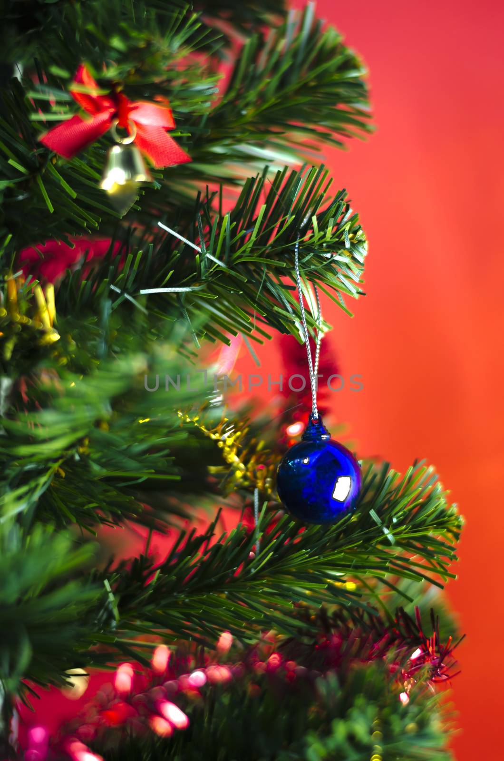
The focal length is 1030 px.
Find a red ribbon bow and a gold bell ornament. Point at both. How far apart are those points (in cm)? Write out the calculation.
Red ribbon bow: pixel (106, 119), depth ≈ 33.3 cm
Gold bell ornament: pixel (124, 170), depth ≈ 33.7 cm
Offset across the image ≈ 1.7 cm
Depth offset = 33.7 − 33.3 = 0.4 cm
Distance = √(offset across the image² + depth offset²) = √(1.7² + 0.4²) = 1.7 cm
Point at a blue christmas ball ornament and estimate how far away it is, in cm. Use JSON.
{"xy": [318, 477], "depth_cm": 38.4}
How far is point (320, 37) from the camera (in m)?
0.394
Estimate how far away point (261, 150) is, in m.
0.435
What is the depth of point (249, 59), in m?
0.394
